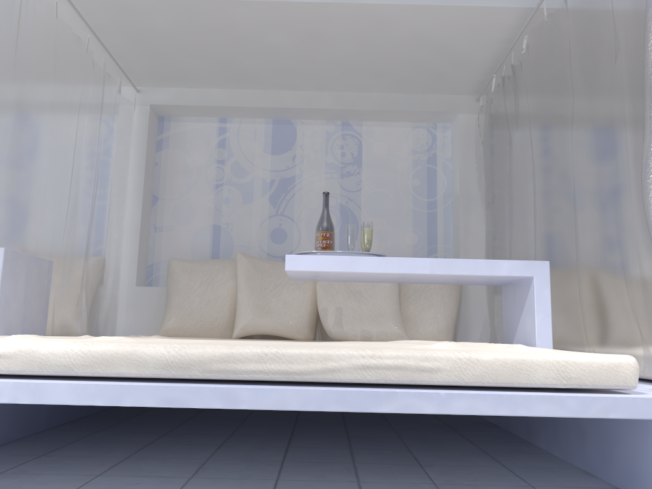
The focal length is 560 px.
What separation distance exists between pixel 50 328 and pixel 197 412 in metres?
0.91

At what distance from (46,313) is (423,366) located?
1.87 meters

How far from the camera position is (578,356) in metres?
1.47

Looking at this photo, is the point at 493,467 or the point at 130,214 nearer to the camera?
the point at 493,467

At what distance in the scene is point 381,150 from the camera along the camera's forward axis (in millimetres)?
3826

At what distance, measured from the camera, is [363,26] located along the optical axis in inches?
114

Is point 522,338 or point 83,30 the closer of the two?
point 522,338

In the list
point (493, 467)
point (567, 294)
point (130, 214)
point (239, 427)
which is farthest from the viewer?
point (130, 214)

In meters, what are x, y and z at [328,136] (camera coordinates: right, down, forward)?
(0.02, -0.73, 3.84)

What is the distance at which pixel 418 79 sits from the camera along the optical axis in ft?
11.4

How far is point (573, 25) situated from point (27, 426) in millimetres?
2690

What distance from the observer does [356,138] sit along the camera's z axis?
12.6ft

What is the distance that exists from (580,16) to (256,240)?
7.49 feet

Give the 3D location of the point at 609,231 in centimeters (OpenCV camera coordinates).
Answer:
(98, -5, 196)

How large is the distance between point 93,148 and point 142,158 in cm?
59

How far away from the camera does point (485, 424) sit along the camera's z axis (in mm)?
2911

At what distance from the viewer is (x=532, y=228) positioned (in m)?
2.71

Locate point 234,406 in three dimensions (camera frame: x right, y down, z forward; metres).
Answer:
(-0.23, 0.40, 1.41)

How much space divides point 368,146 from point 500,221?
1114 mm

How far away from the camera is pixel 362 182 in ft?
12.4

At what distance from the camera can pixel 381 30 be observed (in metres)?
2.93

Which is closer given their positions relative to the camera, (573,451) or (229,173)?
(573,451)

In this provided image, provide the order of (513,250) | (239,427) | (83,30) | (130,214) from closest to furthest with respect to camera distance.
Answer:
(239,427)
(513,250)
(83,30)
(130,214)
